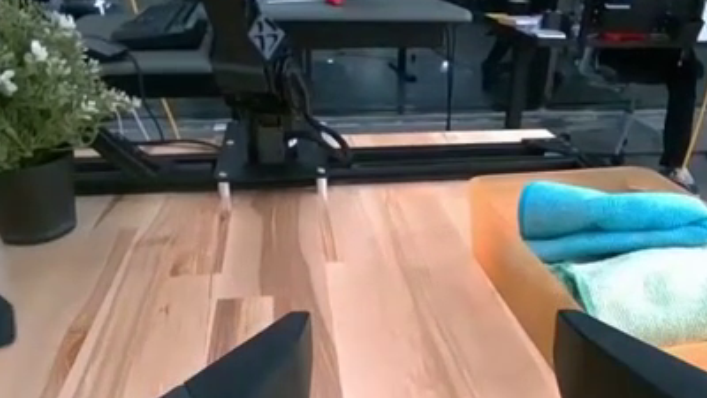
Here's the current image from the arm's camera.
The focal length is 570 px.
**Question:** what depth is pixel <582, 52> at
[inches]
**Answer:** That's 97.1 inches.

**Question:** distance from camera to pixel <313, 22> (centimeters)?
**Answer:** Somewhere near 94.3 centimeters.

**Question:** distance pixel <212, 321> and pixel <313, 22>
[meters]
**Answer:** That's roughly 0.642 meters.

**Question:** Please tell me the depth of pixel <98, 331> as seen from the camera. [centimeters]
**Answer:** 40.7 centimeters.

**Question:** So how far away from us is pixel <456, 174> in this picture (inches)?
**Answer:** 26.3 inches or so.

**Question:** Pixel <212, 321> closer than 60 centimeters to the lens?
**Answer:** Yes.

